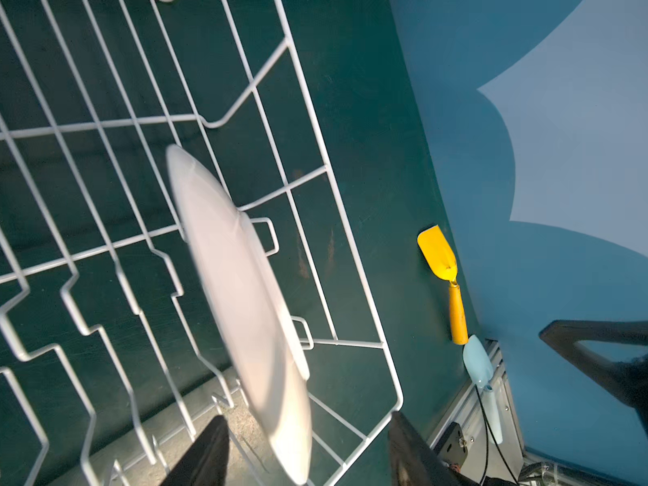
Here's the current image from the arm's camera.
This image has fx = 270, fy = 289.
What's the depth to the spot at pixel x=401, y=152?
0.462 m
Checking: how far is the spot at pixel x=445, y=114 from my camera right now?
0.513 m
How much extra distance from the camera does the spot at pixel x=418, y=327 have compared with the spot at pixel x=167, y=391?
0.225 m
Which one is closer to the lens, the spot at pixel x=327, y=70 or the spot at pixel x=531, y=367, in this image?
the spot at pixel x=327, y=70
Say how far the spot at pixel x=418, y=327 is from the spot at pixel x=401, y=152.
0.265 m
What distance is the spot at pixel x=182, y=398 from the camera at?
0.223 m
